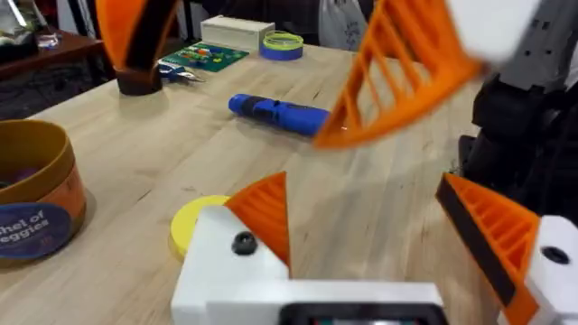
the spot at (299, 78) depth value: 76 centimeters.
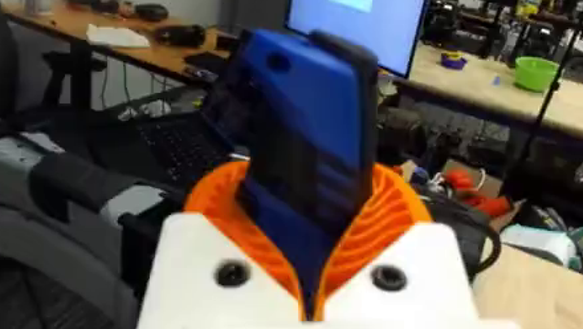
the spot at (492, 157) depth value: 272 centimeters.
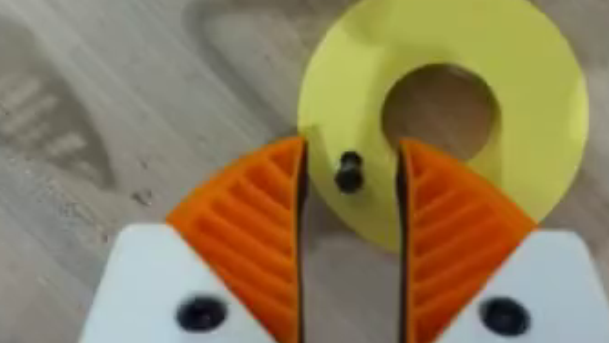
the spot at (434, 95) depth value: 22 centimeters.
